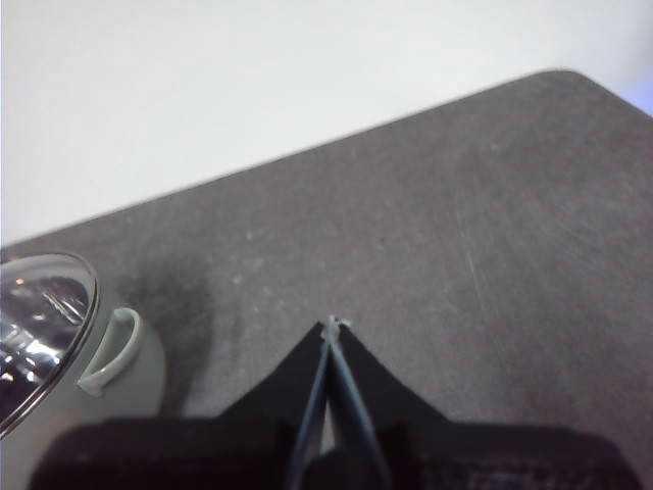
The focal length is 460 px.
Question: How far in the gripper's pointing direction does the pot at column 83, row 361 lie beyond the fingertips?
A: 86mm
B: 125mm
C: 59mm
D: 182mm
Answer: D

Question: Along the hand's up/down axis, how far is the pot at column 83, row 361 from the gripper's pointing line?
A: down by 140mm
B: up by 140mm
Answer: A

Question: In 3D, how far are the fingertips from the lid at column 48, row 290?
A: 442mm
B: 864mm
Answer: A

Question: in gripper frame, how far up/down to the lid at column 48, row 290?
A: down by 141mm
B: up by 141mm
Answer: A

